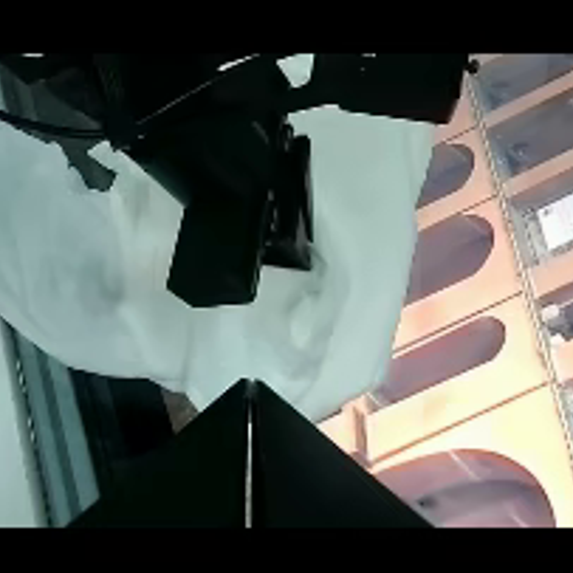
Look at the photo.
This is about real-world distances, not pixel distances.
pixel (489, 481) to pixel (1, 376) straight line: 14.7 inches.
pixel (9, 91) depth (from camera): 25.6 inches.
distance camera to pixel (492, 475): 15.4 inches.
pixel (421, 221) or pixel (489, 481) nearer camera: Pixel (489, 481).
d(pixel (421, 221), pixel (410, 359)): 4.5 inches.
